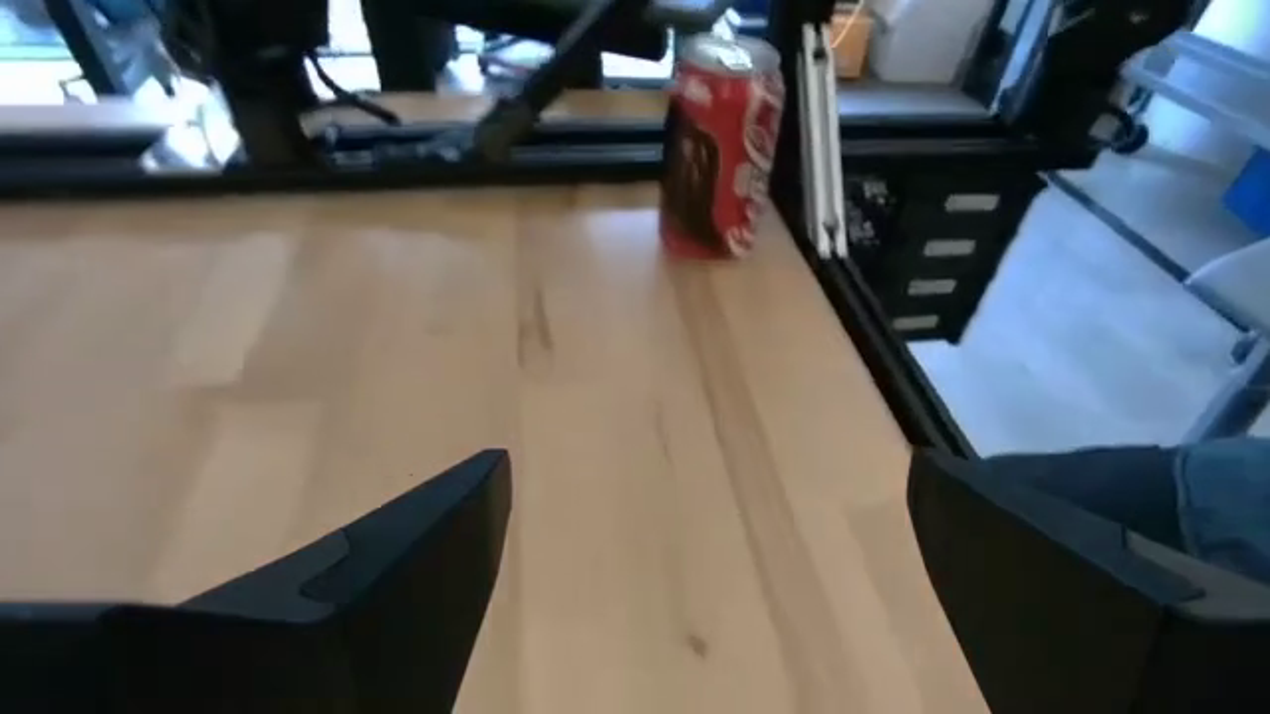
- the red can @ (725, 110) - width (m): 0.062
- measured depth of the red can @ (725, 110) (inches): 13.4
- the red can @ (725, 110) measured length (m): 0.124
